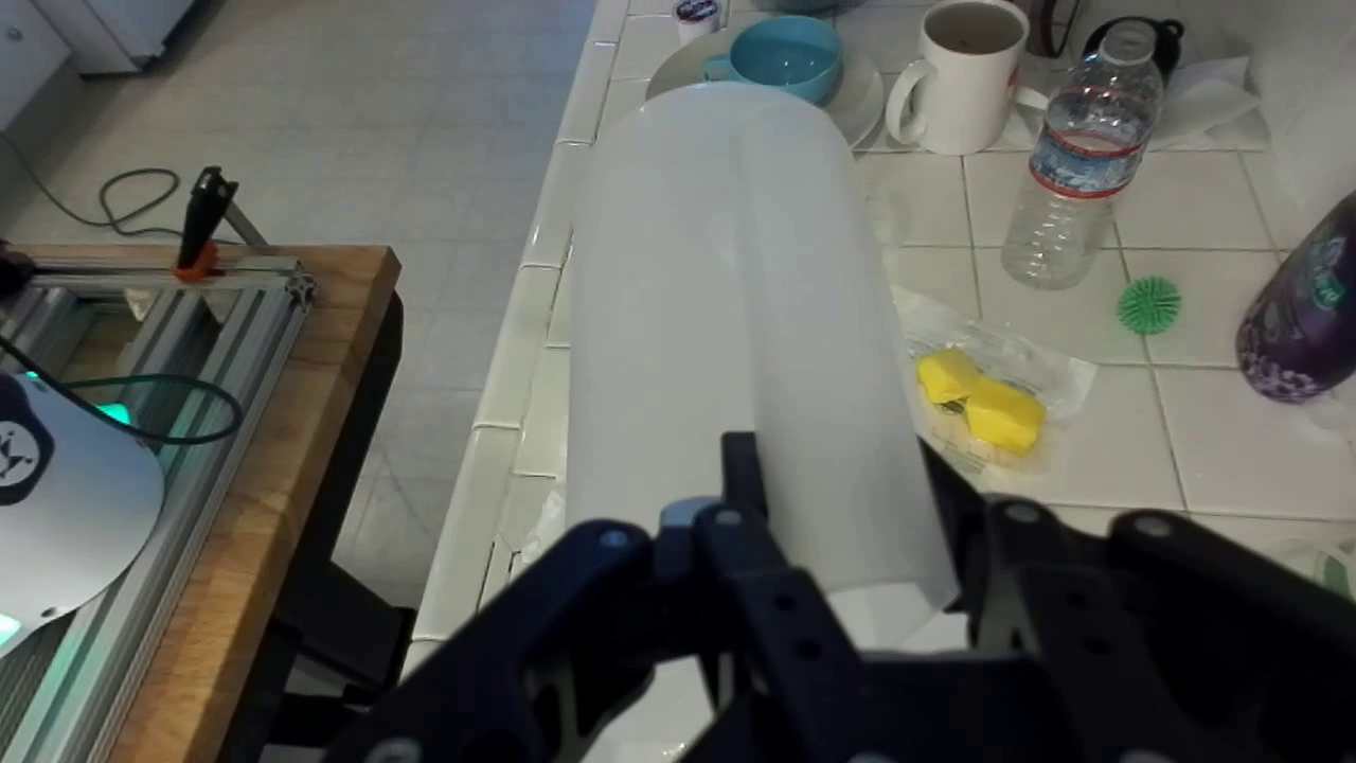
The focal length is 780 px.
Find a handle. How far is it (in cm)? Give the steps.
Position in the image: (905, 106)
Edges: (901, 143), (916, 60)
Size in the image = √((916 - 901)² + (143 - 60)²) = 84 px
Real size ≈ 6.8 cm
Distance from the camera = focal length · real size / size in the image = 780 · 6.8 / 84 = 63.1 cm
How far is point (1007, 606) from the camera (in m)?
0.10
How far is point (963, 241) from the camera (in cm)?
60.3
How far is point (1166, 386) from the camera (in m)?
0.52
